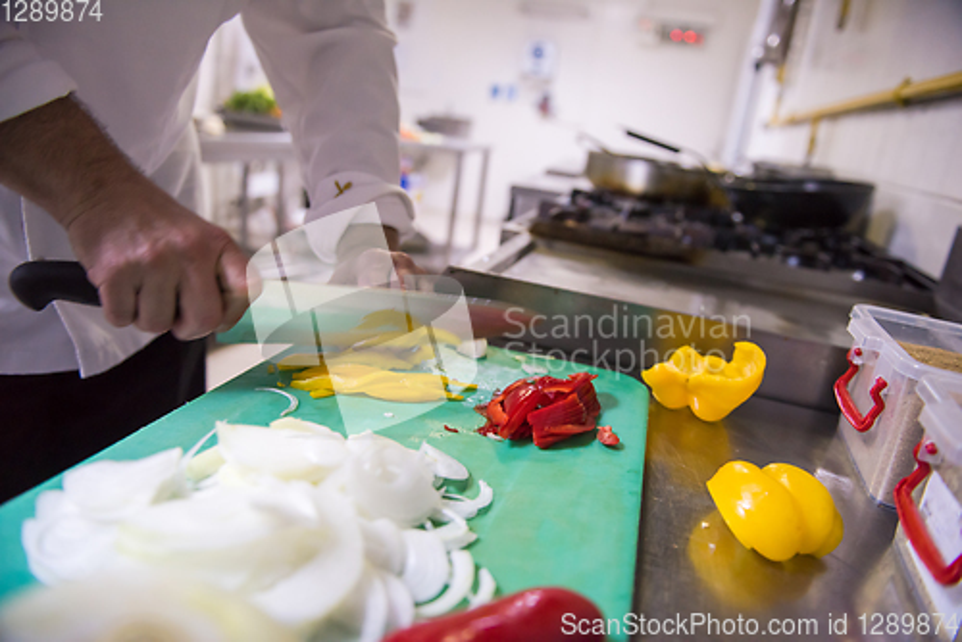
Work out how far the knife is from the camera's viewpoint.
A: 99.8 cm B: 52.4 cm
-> B
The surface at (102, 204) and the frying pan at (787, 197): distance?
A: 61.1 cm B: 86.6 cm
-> B
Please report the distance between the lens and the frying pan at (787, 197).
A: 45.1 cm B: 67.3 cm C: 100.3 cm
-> C
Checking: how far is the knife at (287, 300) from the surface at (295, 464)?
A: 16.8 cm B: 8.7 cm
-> A
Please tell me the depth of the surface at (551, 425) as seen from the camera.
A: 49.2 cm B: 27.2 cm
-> A
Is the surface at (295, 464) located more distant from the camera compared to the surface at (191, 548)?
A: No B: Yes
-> B
